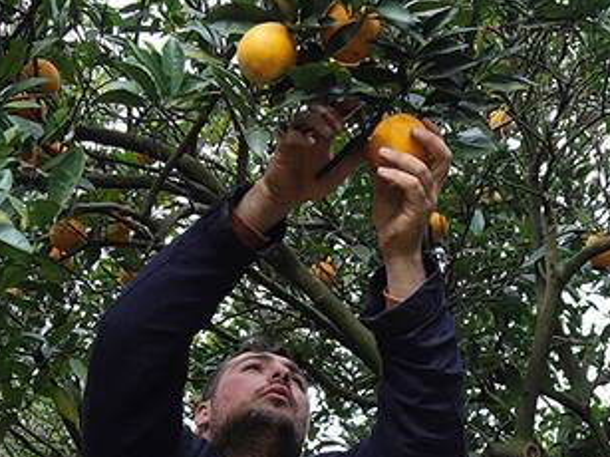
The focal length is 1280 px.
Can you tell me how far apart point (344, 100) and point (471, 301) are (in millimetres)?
2291

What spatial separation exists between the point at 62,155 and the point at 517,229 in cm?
236

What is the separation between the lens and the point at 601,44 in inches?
116

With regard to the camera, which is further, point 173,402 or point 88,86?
point 88,86

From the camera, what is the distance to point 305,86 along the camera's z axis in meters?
1.71

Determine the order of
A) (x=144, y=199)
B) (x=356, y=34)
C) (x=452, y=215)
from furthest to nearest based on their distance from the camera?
(x=452, y=215) > (x=144, y=199) > (x=356, y=34)

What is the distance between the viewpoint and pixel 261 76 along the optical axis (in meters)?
1.73

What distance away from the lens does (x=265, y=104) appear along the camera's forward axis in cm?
194

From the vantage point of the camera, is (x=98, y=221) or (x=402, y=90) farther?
(x=98, y=221)

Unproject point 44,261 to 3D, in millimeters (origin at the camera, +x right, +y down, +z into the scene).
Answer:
(-431, 56, 2190)

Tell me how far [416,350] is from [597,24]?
2.52 ft

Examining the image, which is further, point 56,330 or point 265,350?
point 56,330

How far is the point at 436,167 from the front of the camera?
75.2 inches

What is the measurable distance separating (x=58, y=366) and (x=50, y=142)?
692mm

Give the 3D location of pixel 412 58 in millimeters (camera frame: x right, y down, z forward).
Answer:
(152, -238, 1816)

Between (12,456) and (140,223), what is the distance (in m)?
1.55

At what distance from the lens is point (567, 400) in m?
3.86

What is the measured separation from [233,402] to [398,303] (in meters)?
0.38

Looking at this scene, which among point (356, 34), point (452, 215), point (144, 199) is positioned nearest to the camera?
point (356, 34)

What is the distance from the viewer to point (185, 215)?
3037 mm

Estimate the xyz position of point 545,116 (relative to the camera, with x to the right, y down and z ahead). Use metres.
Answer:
(0.67, -0.31, 3.55)

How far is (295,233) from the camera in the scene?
12.9 feet

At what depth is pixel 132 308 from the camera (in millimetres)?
1933
